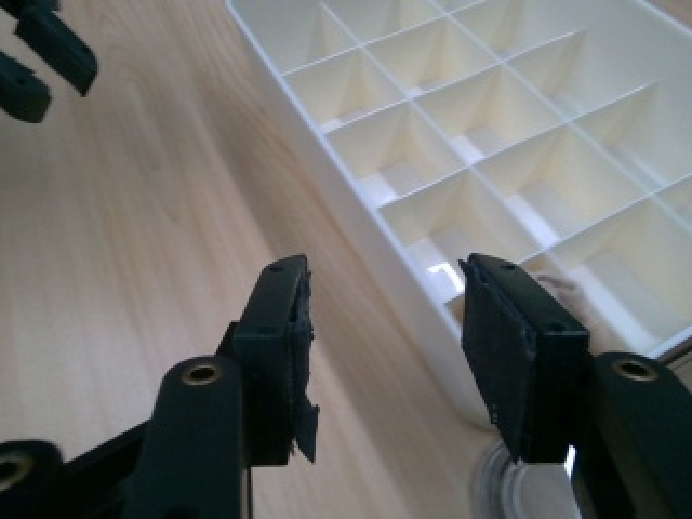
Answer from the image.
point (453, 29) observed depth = 12 in
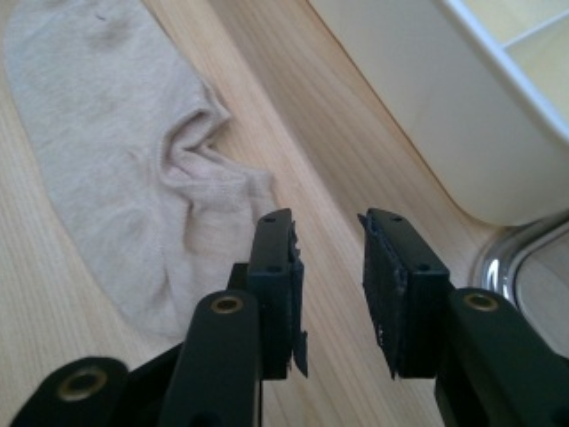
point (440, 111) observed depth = 5 in
